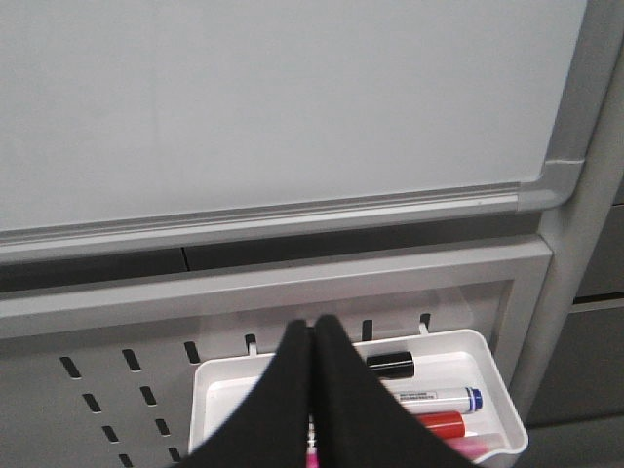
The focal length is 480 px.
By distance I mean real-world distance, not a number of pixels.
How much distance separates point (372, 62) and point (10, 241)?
20.1cm

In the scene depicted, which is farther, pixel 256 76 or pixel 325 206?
pixel 325 206

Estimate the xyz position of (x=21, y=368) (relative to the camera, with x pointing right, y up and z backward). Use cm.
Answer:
(-19.3, -9.5, -31.7)

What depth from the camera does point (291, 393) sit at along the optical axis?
0.080 metres

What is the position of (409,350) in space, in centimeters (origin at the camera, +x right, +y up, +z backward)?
(6.7, -9.0, -34.2)

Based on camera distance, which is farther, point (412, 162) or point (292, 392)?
point (412, 162)

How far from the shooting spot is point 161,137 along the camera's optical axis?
0.223 m

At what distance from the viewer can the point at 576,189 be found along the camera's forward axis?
0.869 feet

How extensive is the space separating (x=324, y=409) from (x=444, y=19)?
0.583ft

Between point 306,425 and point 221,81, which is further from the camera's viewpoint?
point 221,81

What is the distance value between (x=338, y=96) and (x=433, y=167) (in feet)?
0.216

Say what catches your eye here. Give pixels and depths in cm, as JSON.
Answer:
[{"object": "black cap", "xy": [392, 366], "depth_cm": 33.2}, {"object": "red marker", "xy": [438, 422], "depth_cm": 29.6}, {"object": "white tray", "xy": [489, 363], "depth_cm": 31.7}, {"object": "whiteboard", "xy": [244, 97], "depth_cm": 21.5}, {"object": "blue-capped marker", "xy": [438, 398], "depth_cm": 30.8}]

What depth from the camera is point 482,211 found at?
0.261 meters

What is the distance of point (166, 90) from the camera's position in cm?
20.9

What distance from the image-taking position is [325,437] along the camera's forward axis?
0.080 m

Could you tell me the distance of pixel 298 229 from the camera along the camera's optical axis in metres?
0.257

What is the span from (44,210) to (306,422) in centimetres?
21.6

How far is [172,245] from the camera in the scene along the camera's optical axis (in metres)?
0.255
